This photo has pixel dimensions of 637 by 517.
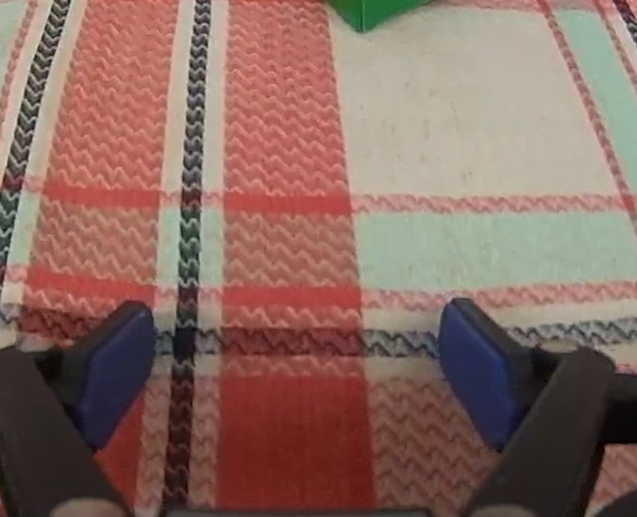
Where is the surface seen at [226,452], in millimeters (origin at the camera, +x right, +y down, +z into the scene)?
(-19, 42, 148)

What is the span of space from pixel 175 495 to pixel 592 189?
0.136 metres

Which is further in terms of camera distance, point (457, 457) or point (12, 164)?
point (12, 164)

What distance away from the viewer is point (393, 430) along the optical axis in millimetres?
152

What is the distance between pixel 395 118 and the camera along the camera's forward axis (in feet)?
0.655

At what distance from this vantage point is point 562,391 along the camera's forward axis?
90 millimetres

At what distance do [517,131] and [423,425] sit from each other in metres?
0.094

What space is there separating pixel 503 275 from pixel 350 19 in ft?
0.325

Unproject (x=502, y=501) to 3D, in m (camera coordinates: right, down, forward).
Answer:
(0.019, 0.025, 0.067)

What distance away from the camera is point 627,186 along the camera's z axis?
19.0cm

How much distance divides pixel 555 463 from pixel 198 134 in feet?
0.480

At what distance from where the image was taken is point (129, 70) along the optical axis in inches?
8.11

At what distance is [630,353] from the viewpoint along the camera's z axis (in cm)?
16.3

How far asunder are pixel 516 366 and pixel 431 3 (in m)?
0.160

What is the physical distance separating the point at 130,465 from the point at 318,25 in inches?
5.83

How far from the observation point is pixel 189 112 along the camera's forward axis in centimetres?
19.7

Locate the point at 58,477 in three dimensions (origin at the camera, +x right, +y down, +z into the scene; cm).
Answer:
(-2.7, 2.4, 6.9)

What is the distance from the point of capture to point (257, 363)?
0.524ft

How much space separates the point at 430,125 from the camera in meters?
0.199

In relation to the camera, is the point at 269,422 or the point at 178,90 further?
the point at 178,90

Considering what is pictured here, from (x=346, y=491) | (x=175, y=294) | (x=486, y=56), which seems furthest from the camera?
(x=486, y=56)

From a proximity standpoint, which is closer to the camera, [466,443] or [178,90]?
[466,443]

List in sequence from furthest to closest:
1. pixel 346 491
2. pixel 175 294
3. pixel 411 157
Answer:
1. pixel 411 157
2. pixel 175 294
3. pixel 346 491
